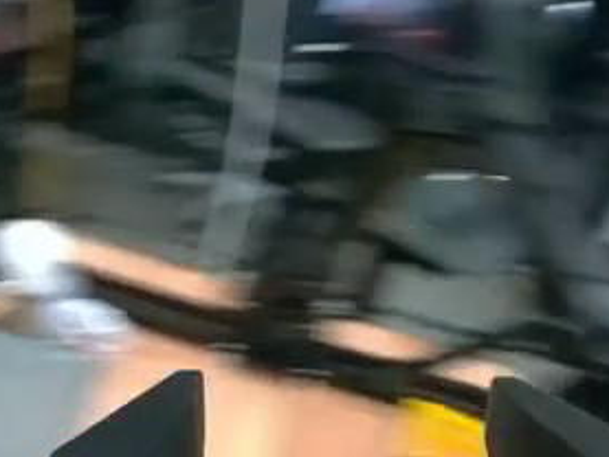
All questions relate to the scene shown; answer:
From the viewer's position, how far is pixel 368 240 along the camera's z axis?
0.766 metres

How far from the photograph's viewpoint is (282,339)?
0.851 meters

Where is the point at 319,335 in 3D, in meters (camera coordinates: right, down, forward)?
(0.018, 0.129, 0.851)

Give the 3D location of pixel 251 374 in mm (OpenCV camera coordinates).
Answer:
(-64, 176, 842)

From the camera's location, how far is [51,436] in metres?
0.477

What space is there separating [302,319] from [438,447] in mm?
216

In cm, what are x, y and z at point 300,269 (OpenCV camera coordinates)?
(-0.6, 4.8, 82.2)

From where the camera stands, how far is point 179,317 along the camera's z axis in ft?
2.811

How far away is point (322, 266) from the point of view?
31.46 inches

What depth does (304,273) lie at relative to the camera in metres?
0.818

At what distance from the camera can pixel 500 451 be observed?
0.098m

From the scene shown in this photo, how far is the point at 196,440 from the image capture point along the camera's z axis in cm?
9.4

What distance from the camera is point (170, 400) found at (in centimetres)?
9.2
